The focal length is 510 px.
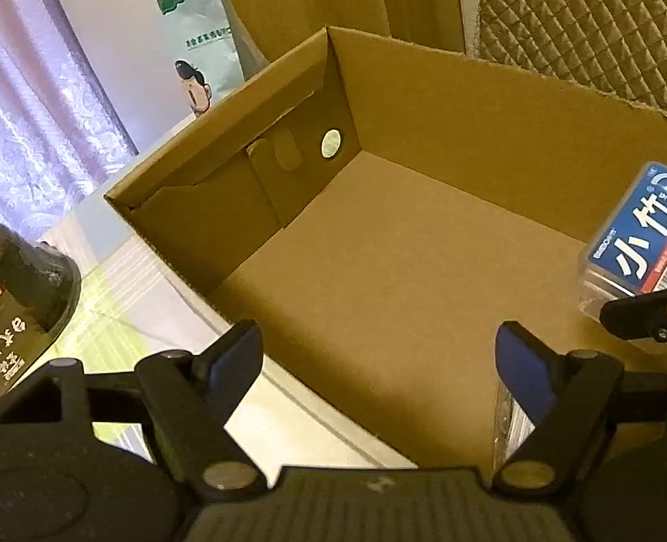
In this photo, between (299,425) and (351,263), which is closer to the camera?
(299,425)

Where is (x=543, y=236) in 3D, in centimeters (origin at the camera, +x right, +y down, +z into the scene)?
(15.1, -2.3, 34.6)

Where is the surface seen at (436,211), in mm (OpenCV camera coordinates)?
(80, -45, 387)

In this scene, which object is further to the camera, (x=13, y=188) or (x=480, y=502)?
(x=13, y=188)

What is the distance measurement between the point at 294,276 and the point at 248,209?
6.1 cm

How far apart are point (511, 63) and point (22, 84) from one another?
114.7 centimetres

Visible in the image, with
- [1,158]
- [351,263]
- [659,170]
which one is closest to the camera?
[659,170]

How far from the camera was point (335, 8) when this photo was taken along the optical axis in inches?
25.67

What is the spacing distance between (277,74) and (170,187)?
0.11m

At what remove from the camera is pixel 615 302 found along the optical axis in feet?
0.57

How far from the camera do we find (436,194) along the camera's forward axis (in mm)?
397

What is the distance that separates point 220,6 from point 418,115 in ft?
0.56

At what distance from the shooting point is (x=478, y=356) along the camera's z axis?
1.011 ft

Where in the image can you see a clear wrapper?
(502,411)

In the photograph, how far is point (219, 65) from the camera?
38.5 centimetres

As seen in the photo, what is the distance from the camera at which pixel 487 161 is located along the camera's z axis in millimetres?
343

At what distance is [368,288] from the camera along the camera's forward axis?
361mm

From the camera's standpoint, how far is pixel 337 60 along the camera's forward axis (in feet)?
1.23
